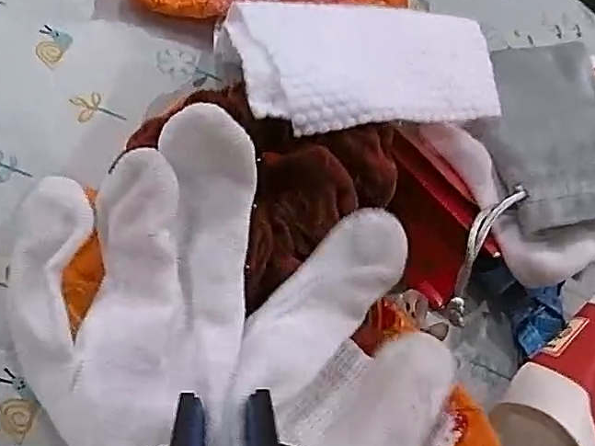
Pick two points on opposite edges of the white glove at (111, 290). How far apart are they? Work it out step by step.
Actual size ≈ 6.0 cm
Endpoints: (8, 282), (243, 301)
Size in the image = √((243 - 8)² + (301 - 282)²) = 236 px
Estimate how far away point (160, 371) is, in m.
0.130
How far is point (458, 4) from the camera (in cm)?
28.7
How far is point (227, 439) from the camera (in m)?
0.121
